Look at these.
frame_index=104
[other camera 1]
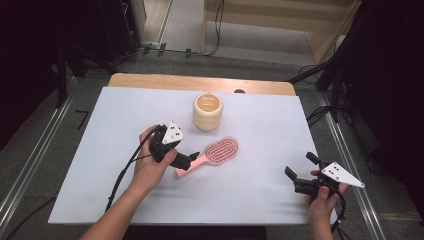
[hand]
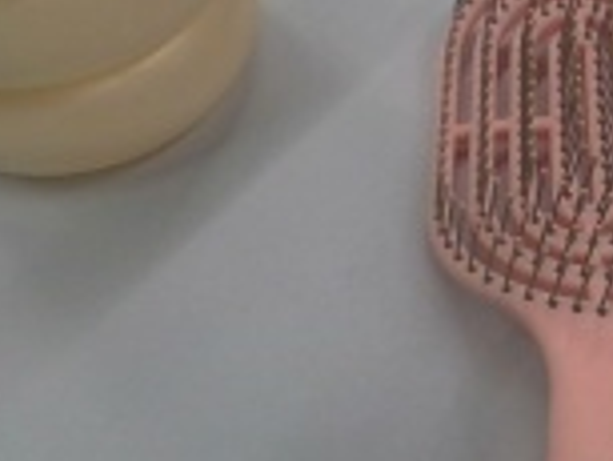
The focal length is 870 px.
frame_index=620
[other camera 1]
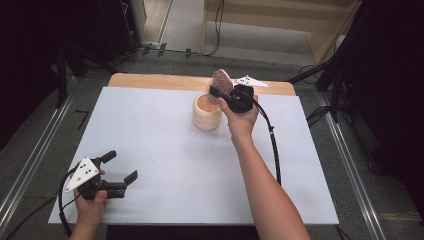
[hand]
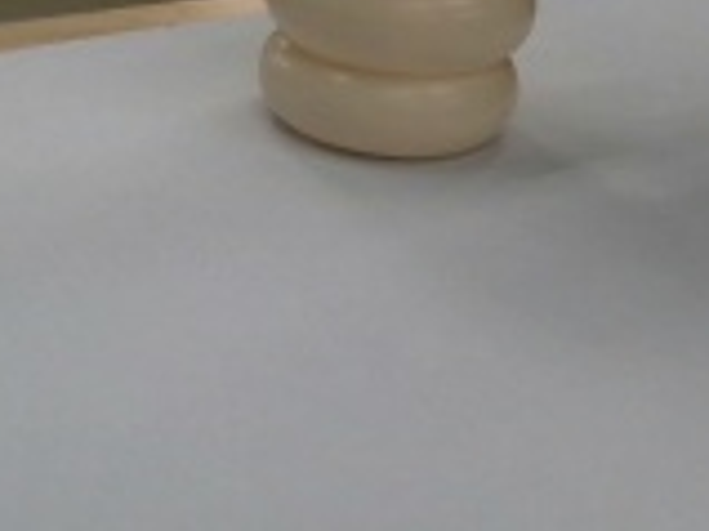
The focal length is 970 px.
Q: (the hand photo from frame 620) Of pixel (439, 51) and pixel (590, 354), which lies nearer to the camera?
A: pixel (590, 354)
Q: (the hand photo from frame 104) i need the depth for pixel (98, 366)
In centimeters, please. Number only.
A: 20.2
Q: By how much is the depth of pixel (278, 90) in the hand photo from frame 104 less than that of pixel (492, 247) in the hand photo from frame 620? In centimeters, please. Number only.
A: 7.3
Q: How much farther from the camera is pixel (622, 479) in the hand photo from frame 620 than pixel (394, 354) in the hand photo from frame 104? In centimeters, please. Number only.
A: 3.0
